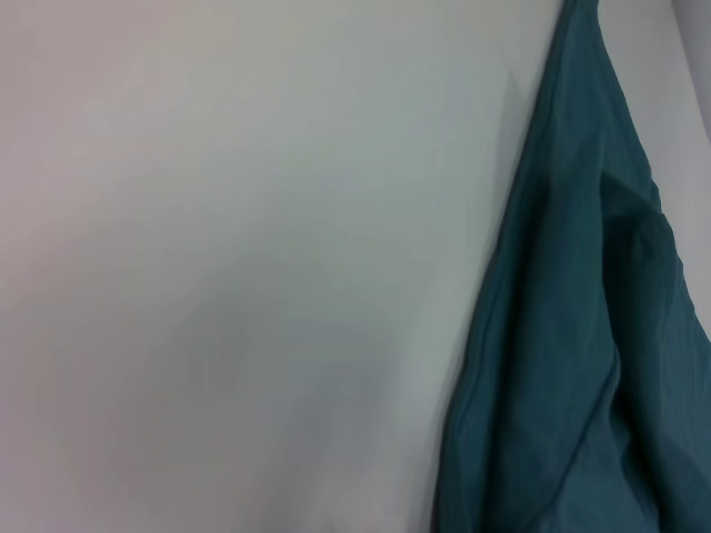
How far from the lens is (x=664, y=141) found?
615 millimetres

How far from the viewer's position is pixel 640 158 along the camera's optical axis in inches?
19.18

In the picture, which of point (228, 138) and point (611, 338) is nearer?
point (228, 138)

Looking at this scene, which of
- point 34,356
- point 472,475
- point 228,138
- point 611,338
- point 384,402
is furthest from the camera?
point 611,338

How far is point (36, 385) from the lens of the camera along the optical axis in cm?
11.0

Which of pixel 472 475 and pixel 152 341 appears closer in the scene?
pixel 152 341

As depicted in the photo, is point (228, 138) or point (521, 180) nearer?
point (228, 138)

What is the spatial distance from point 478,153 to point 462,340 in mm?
80

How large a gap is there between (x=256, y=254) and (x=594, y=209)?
177mm

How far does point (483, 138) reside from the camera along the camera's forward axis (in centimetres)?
27.7

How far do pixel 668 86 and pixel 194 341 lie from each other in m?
0.675

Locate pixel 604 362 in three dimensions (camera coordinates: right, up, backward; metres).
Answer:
(0.106, -0.038, -0.282)

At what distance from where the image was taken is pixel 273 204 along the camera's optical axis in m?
0.164

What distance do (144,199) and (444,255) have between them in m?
0.125

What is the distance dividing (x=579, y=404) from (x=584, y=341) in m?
0.025

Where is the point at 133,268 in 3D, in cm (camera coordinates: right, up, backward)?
(-4.1, 0.1, -12.9)

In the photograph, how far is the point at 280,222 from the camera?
16.5 centimetres

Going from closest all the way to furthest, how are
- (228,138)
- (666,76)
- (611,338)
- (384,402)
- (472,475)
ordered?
(228,138) < (384,402) < (472,475) < (611,338) < (666,76)

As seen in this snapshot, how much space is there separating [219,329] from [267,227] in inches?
1.17

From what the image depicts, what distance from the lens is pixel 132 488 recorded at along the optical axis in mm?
122

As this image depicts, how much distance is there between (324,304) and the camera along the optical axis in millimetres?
175

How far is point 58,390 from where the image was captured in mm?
113

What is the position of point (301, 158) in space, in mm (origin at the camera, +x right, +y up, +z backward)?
(-12, 29, -176)
